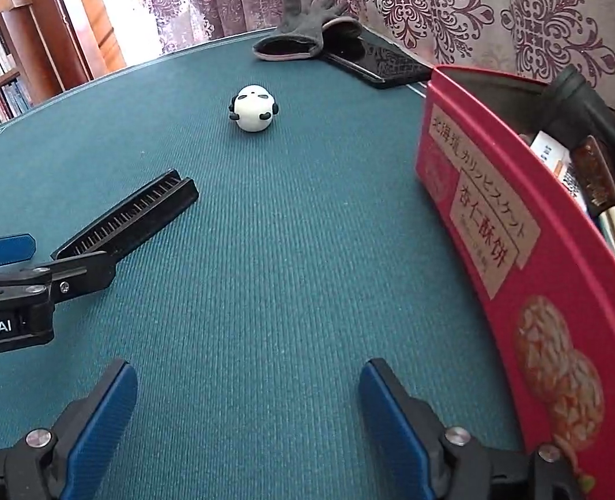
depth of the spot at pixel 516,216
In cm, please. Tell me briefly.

The distance from the camera to the spot at pixel 516,216 is 9.9 cm.

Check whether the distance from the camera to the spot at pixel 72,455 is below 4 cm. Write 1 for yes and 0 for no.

0

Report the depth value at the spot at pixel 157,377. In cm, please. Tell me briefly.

The distance between the lens and the spot at pixel 157,377 is 12.8 cm.

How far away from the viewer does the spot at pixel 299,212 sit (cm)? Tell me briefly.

From where the picture was taken, the spot at pixel 299,212 is about 18.8 cm away.

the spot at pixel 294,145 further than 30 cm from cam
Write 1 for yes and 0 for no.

0

